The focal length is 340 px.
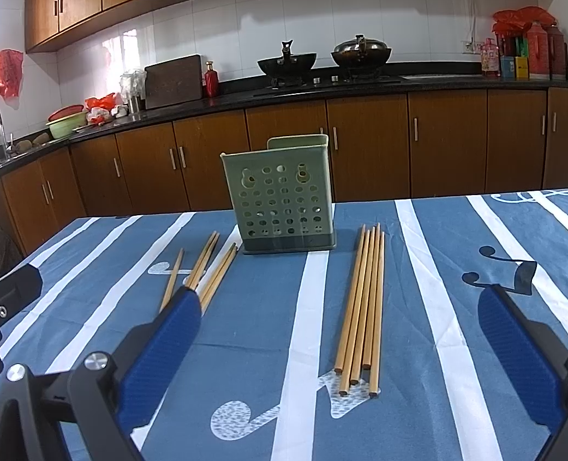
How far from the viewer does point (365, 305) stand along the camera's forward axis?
0.321 metres

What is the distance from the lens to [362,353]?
27.0 centimetres

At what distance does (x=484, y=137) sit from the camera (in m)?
1.368

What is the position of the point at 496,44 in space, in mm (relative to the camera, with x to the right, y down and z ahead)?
(1268, -1137, 1511)

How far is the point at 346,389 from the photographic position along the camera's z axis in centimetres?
23.8

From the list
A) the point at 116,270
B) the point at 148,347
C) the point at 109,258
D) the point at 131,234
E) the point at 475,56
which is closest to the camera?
the point at 148,347

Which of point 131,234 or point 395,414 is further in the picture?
point 131,234

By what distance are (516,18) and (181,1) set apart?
2109 mm

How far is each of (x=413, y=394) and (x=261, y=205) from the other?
0.287 meters

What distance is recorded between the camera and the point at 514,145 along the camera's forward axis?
4.453ft

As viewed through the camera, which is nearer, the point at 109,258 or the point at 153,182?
the point at 109,258

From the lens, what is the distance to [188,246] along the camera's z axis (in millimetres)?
507

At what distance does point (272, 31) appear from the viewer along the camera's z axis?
1.760 m

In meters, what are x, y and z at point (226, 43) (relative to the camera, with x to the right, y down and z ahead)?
(-0.399, -1.133, 1.822)

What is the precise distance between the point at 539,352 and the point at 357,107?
58.21 inches

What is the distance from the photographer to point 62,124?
1.824m

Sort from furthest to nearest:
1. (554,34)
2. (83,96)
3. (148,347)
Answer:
(83,96) → (554,34) → (148,347)

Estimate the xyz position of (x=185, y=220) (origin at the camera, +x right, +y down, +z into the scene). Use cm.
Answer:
(-18.2, -1.6, 59.8)

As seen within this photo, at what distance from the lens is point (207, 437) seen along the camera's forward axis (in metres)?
0.216

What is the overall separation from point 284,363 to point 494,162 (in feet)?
5.280

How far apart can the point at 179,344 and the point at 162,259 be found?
16.13 inches

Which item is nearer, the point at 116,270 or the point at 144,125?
the point at 116,270

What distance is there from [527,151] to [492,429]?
1709 millimetres
